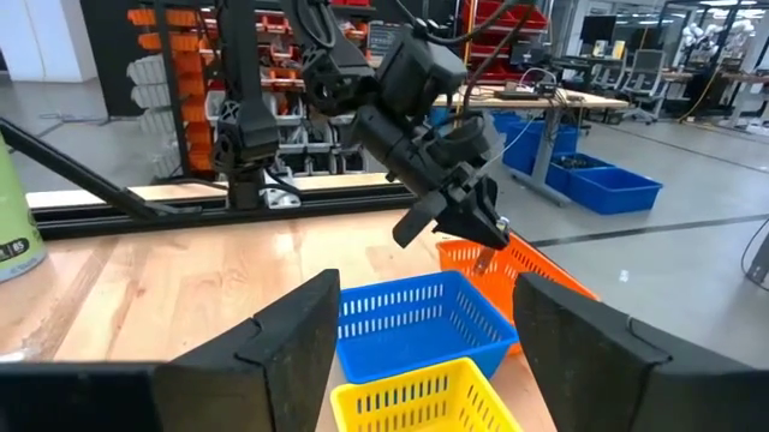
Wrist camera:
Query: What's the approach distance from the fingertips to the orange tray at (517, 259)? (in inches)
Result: 13.5
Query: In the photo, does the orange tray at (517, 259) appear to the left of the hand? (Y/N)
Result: N.
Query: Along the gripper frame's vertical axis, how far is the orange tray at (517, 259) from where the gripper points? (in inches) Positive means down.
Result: 6.5
